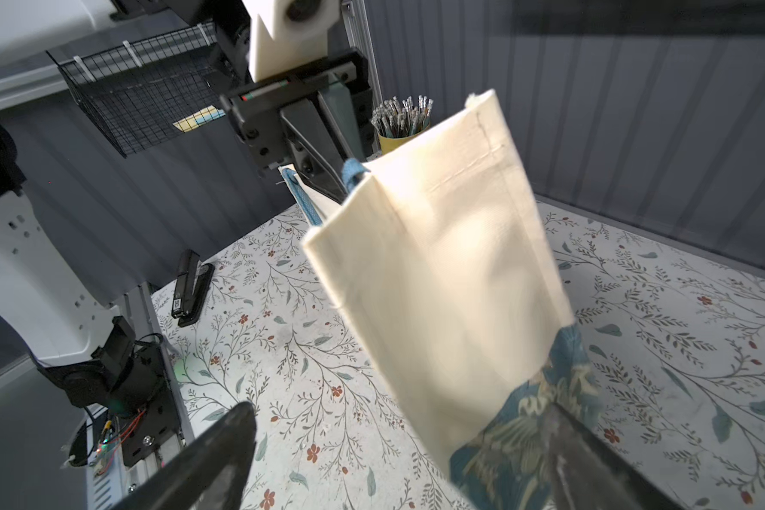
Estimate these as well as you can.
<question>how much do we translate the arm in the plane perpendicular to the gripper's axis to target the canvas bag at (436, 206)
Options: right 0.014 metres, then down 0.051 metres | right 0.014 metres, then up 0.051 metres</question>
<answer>right 0.014 metres, then up 0.051 metres</answer>
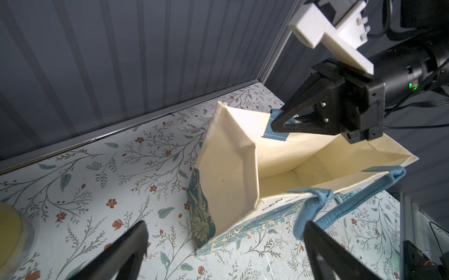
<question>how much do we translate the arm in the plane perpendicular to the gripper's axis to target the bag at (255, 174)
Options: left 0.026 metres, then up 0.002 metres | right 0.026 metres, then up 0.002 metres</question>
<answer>right 0.026 metres, then up 0.002 metres</answer>
